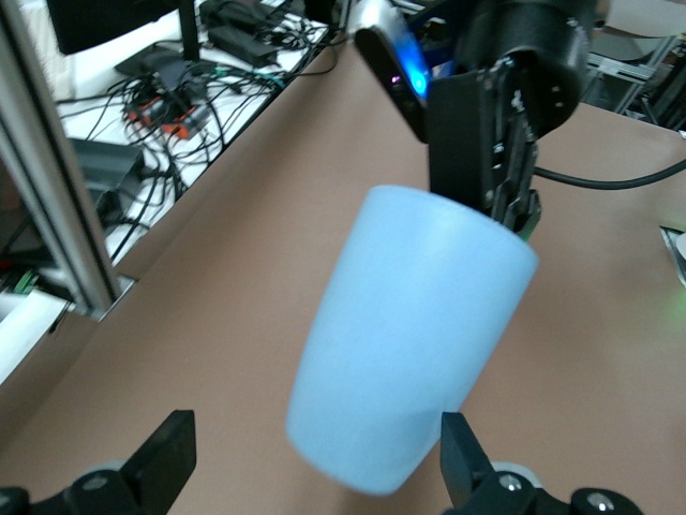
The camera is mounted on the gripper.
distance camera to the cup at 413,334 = 16 cm.
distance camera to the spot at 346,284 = 18 cm.
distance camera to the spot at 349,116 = 99 cm.
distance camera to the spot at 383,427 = 17 cm.
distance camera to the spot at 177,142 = 79 cm.
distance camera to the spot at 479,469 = 11 cm.
